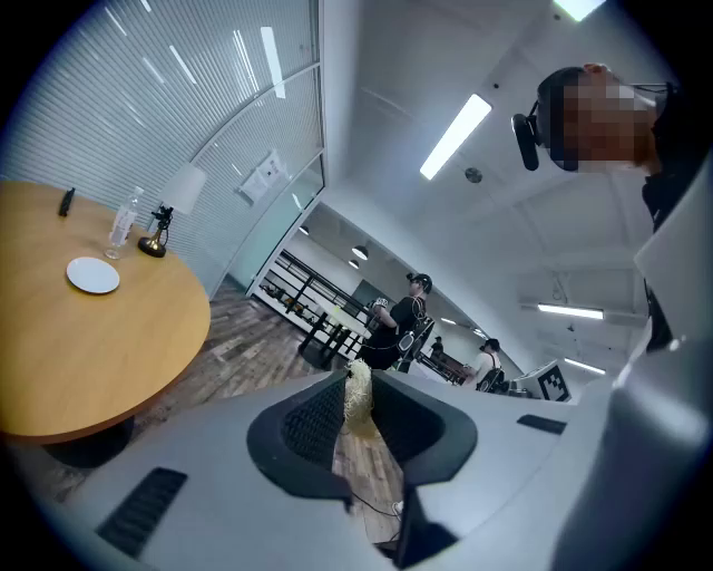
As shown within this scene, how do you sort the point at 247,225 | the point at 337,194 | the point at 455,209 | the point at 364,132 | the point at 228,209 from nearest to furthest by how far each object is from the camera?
the point at 228,209 → the point at 247,225 → the point at 364,132 → the point at 455,209 → the point at 337,194

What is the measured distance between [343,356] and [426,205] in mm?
3087

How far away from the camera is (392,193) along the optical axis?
9.279ft

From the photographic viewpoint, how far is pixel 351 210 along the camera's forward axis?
293.4cm

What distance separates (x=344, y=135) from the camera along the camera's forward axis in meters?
1.945

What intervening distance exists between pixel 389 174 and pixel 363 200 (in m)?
0.666

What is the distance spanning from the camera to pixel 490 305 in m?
3.221

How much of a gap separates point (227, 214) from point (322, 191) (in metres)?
2.006

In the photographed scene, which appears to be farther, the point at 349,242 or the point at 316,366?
the point at 349,242

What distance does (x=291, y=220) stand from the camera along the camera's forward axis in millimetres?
2662

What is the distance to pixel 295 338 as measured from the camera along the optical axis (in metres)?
2.483

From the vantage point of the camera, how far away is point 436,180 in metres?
2.193

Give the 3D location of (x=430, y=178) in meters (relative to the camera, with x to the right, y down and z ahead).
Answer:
(1.001, -1.465, 1.932)

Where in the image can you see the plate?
(93,274)

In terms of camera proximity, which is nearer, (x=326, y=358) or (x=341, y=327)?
(x=326, y=358)

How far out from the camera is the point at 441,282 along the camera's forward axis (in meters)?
3.083

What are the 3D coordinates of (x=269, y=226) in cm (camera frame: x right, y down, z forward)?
(-126.3, -88.2, 221.0)

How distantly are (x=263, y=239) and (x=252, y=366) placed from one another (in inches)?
70.33
